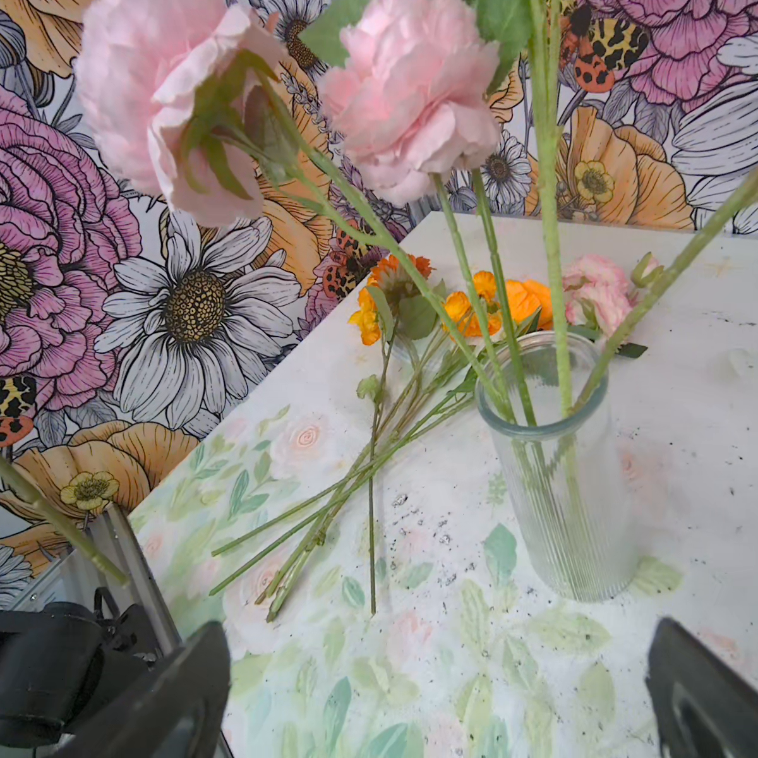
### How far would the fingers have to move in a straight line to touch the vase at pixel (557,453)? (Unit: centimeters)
About 13.4 cm straight-line.

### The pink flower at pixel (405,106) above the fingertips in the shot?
Yes.

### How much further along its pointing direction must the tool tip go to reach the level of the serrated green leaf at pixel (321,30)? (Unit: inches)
About 6.5 in, forward only.

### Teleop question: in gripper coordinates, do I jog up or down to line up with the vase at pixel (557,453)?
You'd move down.

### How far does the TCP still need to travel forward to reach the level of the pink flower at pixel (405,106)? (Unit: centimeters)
Still 12.7 cm.

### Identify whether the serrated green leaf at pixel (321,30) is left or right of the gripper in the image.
That's left.

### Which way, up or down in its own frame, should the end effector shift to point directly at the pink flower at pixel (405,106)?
You'd move up.

